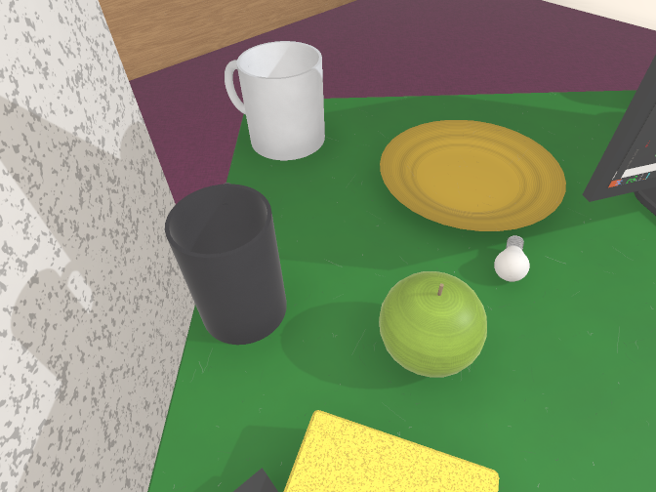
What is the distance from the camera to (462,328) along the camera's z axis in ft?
0.922

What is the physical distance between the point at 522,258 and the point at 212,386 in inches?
10.58

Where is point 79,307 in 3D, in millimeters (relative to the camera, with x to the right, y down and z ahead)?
(-274, 68, 478)

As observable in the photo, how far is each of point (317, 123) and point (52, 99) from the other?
0.274 metres

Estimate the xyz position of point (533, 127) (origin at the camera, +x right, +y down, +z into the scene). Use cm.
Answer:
(25.4, -14.7, 54.4)

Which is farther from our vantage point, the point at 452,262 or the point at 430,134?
the point at 430,134

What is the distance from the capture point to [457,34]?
257.0 cm

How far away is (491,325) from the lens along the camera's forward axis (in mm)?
353

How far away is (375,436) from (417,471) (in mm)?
29

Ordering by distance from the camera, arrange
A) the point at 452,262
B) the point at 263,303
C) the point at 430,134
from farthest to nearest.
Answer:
the point at 430,134, the point at 452,262, the point at 263,303

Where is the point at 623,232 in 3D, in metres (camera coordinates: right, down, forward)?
(0.281, -0.013, 0.419)

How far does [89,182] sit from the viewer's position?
1.644 feet

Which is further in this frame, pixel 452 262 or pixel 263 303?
pixel 452 262

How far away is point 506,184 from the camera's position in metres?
0.466

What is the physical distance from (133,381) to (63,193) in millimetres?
283

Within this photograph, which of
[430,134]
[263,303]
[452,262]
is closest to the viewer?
[263,303]

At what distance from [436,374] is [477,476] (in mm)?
66

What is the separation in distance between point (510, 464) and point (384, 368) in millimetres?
101

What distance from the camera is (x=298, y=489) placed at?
0.243 meters

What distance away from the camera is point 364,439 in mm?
261

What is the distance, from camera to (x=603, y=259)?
397mm

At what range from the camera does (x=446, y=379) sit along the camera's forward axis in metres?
0.324
